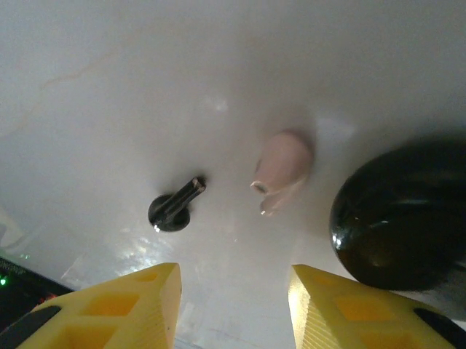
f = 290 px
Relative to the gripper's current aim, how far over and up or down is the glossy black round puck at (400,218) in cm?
3.3 to the right, then 3.9 up
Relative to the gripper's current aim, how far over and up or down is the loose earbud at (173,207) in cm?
2.3 to the left, then 1.4 up
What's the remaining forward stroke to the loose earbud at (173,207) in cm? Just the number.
1.9
